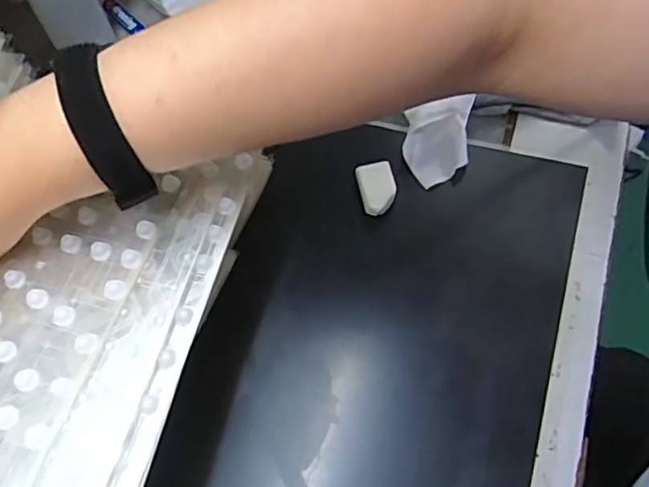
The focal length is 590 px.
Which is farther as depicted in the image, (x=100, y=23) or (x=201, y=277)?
(x=100, y=23)

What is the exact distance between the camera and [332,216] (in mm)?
423

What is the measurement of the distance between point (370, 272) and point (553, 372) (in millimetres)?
131

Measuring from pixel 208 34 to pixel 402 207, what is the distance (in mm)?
208

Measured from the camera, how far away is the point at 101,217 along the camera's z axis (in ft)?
1.12

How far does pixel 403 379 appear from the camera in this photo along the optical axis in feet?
1.20

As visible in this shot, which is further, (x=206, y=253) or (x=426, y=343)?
(x=426, y=343)

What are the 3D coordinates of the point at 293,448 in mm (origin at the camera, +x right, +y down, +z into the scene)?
(-18, 121, 348)

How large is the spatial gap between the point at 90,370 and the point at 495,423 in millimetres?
226

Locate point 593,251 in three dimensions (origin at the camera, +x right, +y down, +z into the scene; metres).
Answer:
(0.181, 0.005, 0.398)

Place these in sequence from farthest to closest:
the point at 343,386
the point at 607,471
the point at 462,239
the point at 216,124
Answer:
the point at 607,471 → the point at 462,239 → the point at 343,386 → the point at 216,124

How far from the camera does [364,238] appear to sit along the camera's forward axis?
41.8 centimetres

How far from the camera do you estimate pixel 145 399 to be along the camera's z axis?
0.29m

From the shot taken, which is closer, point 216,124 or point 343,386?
point 216,124

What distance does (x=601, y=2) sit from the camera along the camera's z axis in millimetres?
235

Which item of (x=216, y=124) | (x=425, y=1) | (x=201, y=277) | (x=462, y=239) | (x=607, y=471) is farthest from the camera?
(x=607, y=471)

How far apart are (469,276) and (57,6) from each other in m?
0.41

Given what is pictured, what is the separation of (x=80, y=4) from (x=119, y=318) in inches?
13.67

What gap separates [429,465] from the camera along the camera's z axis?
1.110 feet

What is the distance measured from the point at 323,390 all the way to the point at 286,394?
23 millimetres

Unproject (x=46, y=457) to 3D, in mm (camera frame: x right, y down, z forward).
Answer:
(-129, 99, 274)

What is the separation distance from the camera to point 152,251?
326 mm

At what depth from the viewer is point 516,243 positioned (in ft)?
1.35
